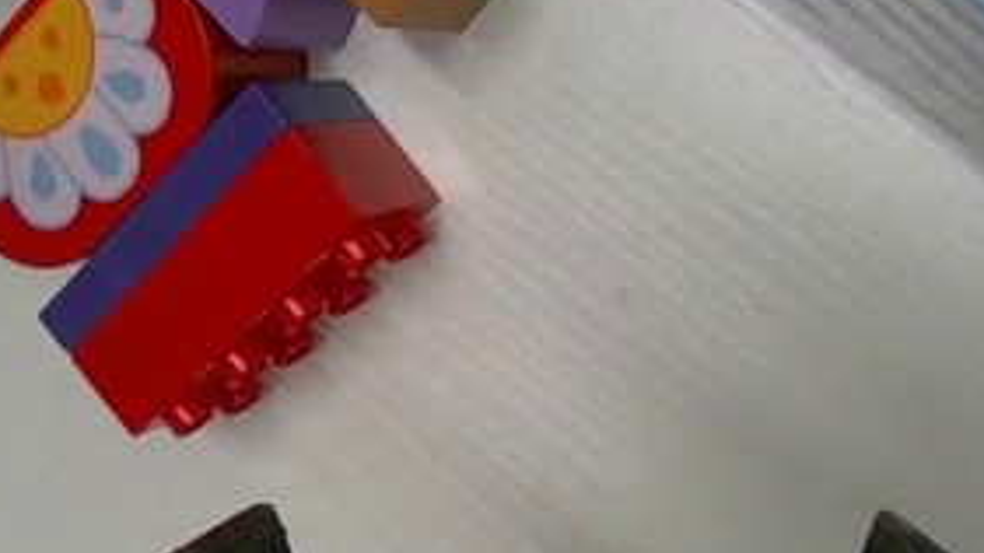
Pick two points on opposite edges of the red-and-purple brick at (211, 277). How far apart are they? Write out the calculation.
Real span ≈ 7.0 cm
Opposite edges: (91, 386), (380, 126)
Span in the image = √((380 - 91)² + (386 - 126)²) = 389 px
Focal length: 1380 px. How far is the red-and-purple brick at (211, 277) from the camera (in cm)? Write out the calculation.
Depth = focal length · real span / span in the image = 1380 · 7.0 / 389 = 24.8 cm
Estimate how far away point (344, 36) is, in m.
0.250
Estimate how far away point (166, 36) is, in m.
0.227
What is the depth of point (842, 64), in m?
0.226
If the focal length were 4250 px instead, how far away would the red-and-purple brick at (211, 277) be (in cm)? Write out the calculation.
Depth = focal length · real span / span in the image = 4250 · 7.0 / 389 = 76.5 cm
